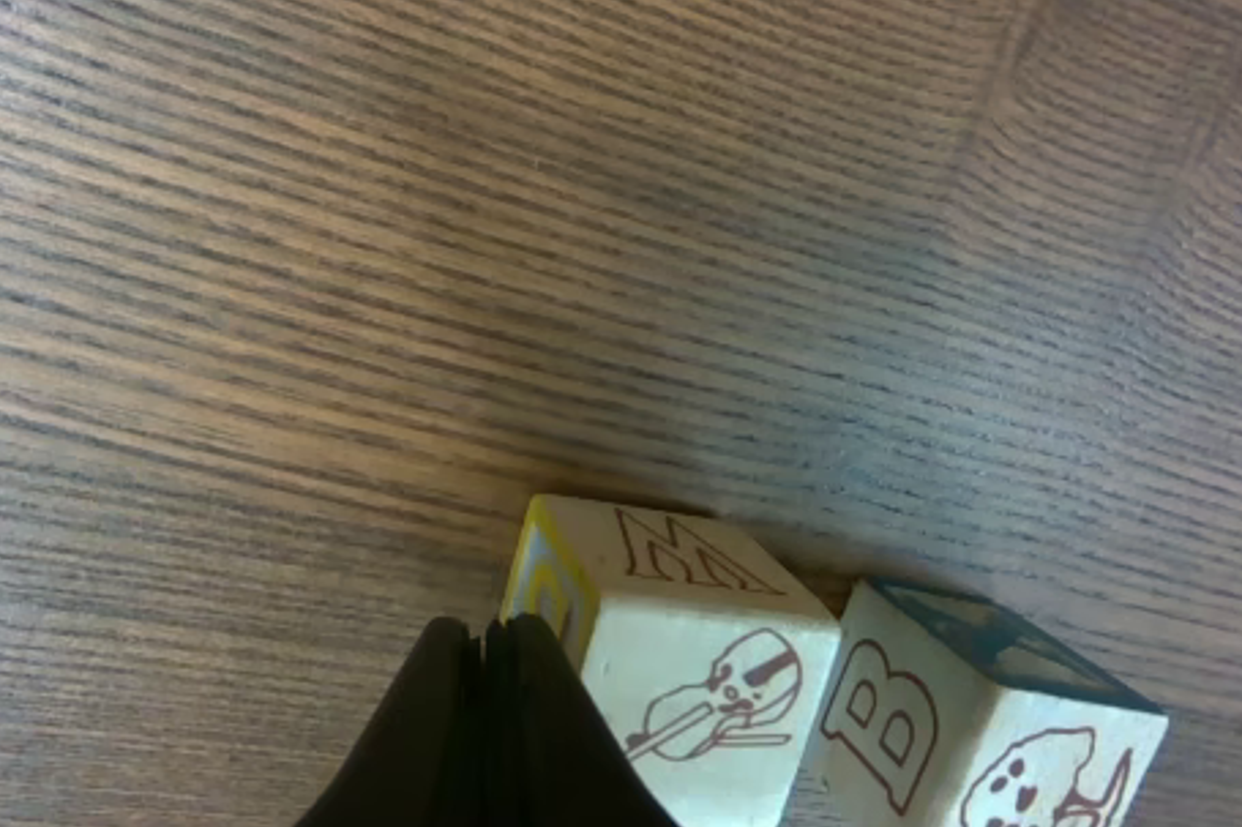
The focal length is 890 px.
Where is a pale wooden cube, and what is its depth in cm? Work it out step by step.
Pixel: (694, 631)
Edges: (572, 499), (795, 769)
Apparent size = sqrt((795 - 572)**2 + (769 - 499)**2) = 350 px
Actual size ~ 4.2 cm
Distance = focal length * actual size / apparent size = 890 * 4.2 / 350 = 10.7 cm
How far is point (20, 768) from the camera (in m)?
0.12
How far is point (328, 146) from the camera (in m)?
0.11
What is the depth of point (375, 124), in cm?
10.7
